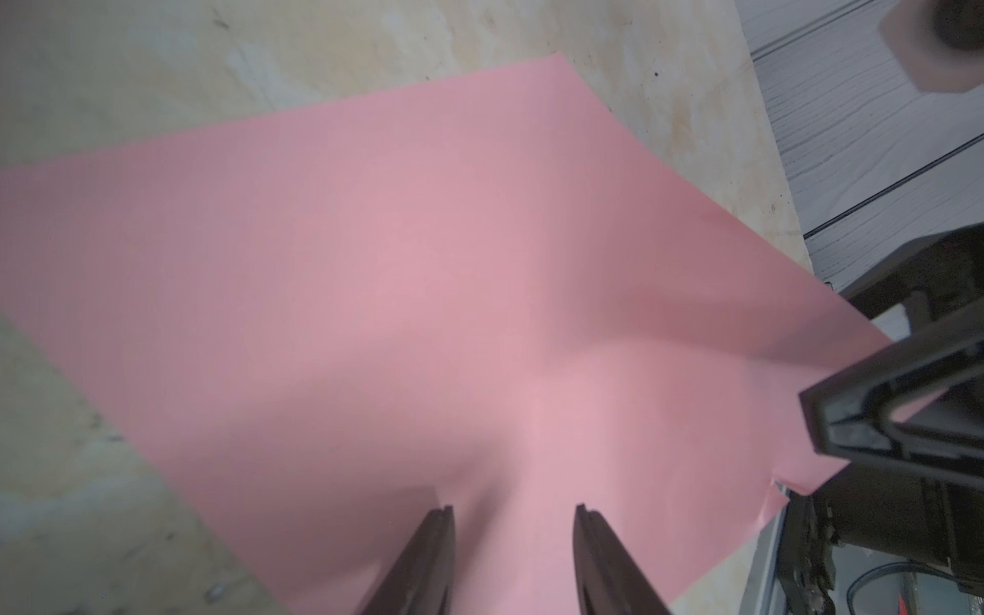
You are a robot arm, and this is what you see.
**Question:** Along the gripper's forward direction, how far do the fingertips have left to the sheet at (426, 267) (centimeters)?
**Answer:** Approximately 3.6 cm.

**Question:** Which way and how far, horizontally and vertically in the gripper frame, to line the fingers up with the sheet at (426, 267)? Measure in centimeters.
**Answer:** The alignment correction needed for the sheet at (426, 267) in the end effector's frame is 2.3 cm left and 5.6 cm up.

